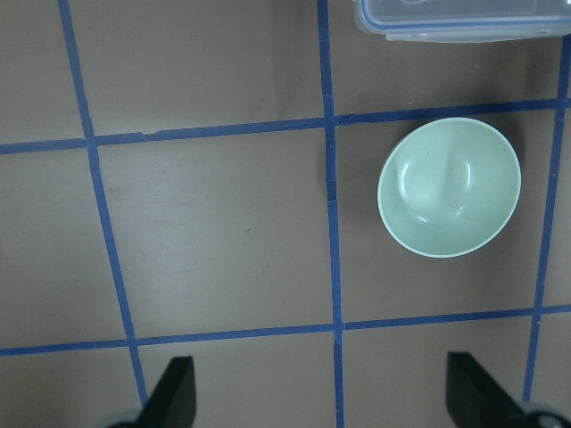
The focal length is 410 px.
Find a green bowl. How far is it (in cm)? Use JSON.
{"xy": [451, 178], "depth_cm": 43.8}
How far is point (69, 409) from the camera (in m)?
0.523
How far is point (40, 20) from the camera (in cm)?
39.0
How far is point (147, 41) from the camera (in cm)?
39.8
